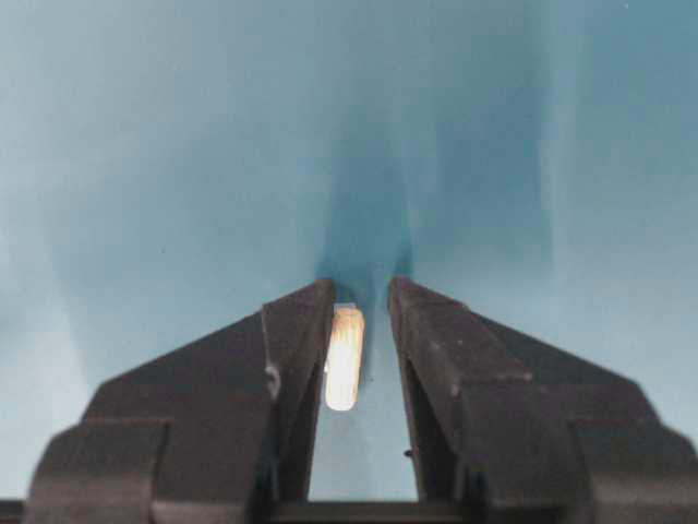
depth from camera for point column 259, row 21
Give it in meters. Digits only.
0.146
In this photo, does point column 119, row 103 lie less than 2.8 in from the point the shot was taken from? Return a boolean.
False
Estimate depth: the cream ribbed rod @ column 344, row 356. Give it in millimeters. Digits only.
171
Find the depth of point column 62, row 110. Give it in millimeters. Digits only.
153
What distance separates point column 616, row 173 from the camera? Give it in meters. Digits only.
0.157
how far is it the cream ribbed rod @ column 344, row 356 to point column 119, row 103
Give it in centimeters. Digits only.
7.7
